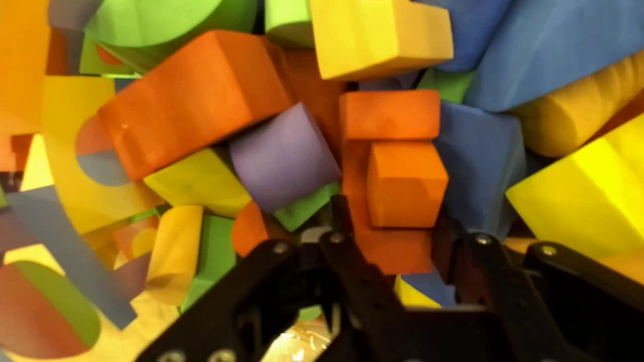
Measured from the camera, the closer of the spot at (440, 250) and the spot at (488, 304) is the spot at (488, 304).
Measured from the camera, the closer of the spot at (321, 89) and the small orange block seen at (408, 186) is the small orange block seen at (408, 186).
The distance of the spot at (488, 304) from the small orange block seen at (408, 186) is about 2.2 in.
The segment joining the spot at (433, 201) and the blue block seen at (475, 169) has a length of 1.0 in.
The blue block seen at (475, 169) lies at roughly 6.0 in from the camera.
